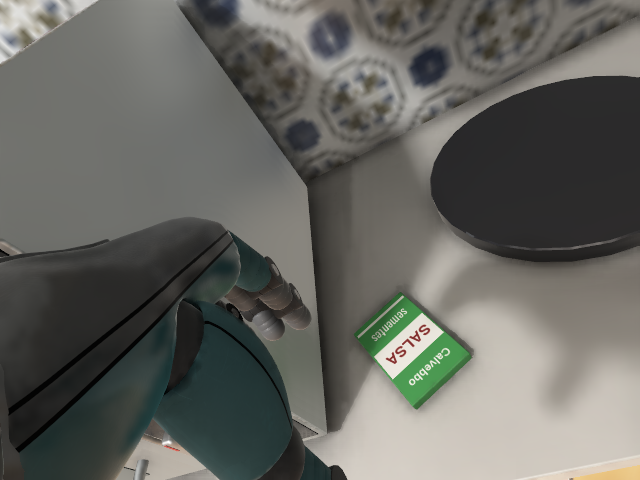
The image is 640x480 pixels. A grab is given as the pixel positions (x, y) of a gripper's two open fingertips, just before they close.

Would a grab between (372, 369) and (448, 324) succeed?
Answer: Yes

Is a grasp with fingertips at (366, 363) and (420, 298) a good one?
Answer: Yes

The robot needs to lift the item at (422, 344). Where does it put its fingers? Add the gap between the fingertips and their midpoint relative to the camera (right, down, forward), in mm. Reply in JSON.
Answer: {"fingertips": [[375, 376], [441, 315]], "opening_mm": 90, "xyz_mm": [89, 106, 375]}

